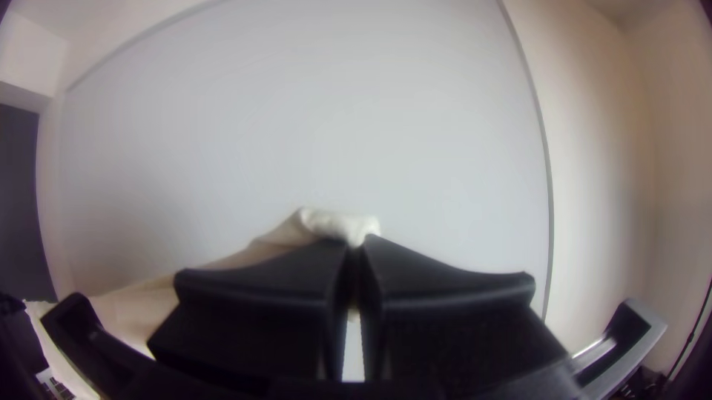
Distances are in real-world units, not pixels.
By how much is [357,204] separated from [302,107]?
240 millimetres

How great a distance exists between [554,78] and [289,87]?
0.751 meters

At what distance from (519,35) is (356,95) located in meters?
0.540

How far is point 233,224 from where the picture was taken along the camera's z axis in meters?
0.516

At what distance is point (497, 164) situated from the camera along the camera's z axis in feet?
1.797

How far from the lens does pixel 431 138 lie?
21.33 inches

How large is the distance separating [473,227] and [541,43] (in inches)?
24.05

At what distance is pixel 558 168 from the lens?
552 millimetres

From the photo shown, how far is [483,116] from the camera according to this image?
55.0 cm

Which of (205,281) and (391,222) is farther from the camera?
(391,222)

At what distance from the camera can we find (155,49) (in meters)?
0.520

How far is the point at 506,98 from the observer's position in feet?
1.819

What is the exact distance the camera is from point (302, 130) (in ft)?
1.735

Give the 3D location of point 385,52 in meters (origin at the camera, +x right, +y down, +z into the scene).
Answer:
(0.066, -0.272, 0.542)

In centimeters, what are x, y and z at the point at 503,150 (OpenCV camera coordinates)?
(35.8, -4.9, 54.9)

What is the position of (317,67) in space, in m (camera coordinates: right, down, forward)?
(-0.087, -0.230, 0.533)

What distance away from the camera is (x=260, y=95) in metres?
0.526

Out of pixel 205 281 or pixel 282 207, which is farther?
pixel 282 207

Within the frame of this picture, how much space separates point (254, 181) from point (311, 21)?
0.402 metres

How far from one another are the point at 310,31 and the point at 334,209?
0.416 meters
